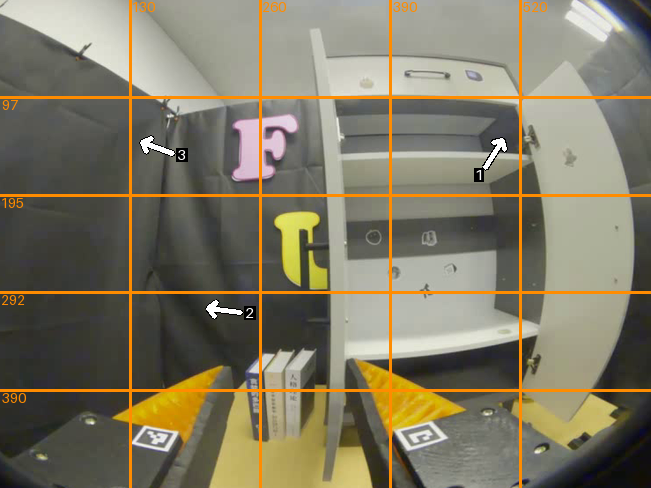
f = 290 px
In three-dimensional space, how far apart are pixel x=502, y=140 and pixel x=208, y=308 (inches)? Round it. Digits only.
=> 45
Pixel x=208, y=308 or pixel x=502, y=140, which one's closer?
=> pixel x=502, y=140
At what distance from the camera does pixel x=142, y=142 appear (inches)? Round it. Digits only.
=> 37
